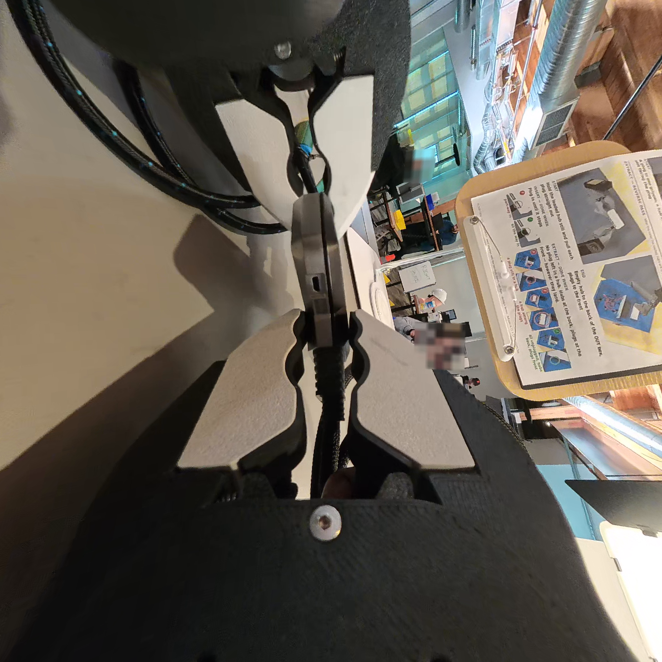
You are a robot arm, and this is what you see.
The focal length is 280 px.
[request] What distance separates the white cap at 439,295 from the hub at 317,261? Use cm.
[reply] 418.7 centimeters
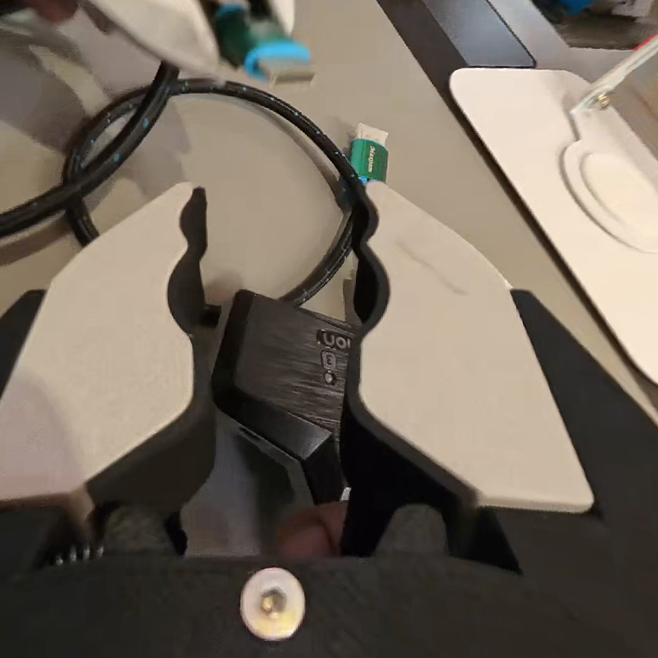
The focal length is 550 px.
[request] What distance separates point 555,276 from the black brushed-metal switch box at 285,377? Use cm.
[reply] 19.4 centimeters
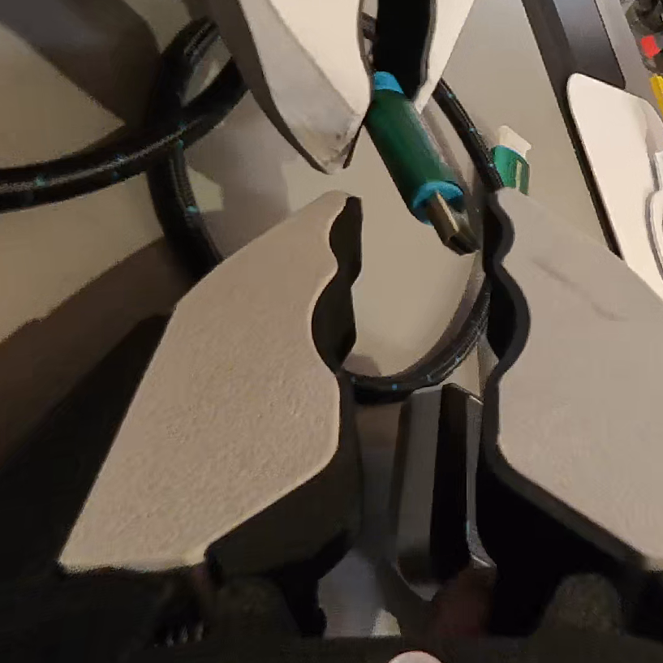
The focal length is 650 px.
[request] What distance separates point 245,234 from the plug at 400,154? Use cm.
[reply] 5.0 centimeters
